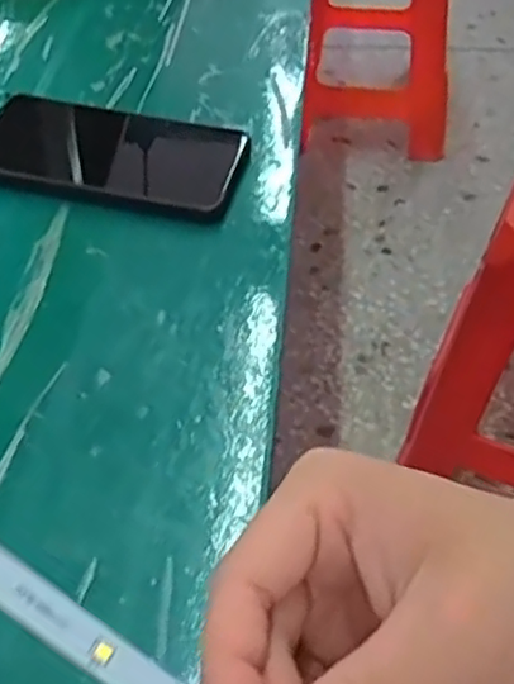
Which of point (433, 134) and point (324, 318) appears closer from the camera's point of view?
point (324, 318)

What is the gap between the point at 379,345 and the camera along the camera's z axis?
1317 mm

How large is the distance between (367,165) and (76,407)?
138.9cm

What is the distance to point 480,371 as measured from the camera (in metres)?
0.925

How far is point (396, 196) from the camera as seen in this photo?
156.3 centimetres

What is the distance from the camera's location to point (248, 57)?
1.810 feet

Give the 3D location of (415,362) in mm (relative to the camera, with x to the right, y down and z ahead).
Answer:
(269, 34, 1313)

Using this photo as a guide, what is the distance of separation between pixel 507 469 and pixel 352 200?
746 millimetres

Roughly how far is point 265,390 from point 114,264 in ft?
0.391

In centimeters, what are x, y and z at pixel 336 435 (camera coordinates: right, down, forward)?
(12.3, 14.4, 121.3)

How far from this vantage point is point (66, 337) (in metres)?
0.383

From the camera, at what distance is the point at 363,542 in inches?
8.18

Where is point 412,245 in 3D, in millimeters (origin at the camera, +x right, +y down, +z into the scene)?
(302, -190, 1492)

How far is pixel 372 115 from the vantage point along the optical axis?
164.5cm

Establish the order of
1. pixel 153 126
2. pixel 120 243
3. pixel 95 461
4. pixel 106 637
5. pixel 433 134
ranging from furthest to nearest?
1. pixel 433 134
2. pixel 153 126
3. pixel 120 243
4. pixel 95 461
5. pixel 106 637

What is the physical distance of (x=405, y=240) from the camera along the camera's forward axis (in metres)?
1.496

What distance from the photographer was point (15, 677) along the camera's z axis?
28.8 cm

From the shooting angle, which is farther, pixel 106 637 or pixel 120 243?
pixel 120 243

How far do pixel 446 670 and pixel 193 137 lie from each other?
36.1 centimetres

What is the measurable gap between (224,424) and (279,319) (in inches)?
2.64

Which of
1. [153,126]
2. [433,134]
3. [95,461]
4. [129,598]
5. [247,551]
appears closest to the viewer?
[247,551]

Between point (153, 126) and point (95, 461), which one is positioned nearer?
point (95, 461)

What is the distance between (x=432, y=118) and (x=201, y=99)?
1263 millimetres
